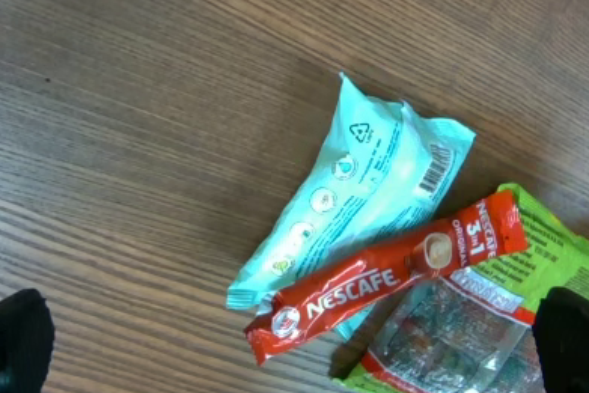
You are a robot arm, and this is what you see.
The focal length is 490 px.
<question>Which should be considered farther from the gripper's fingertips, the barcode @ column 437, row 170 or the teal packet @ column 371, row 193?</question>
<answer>the barcode</answer>
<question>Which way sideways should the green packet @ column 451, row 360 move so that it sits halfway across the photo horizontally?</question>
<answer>left</answer>
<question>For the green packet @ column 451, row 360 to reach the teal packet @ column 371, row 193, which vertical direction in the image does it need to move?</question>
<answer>up</answer>
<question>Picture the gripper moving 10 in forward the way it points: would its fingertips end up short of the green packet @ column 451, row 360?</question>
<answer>no</answer>
